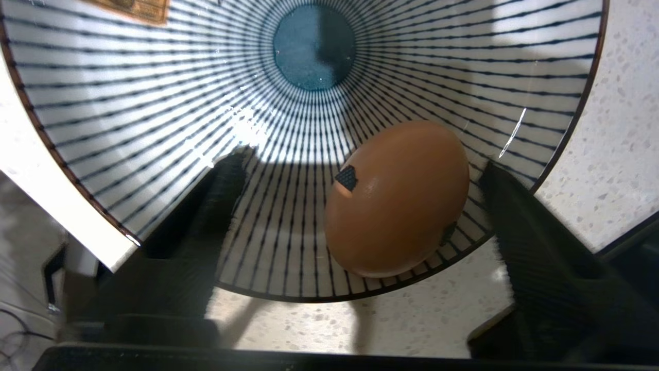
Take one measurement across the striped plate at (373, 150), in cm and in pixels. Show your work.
Actual span ≈ 16.5 cm
Edge pixels: (51, 150), (561, 150)
Apparent span = 561 - 51 = 510 px
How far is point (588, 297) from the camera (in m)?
0.071
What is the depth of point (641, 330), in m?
0.064
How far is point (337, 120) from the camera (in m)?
0.131
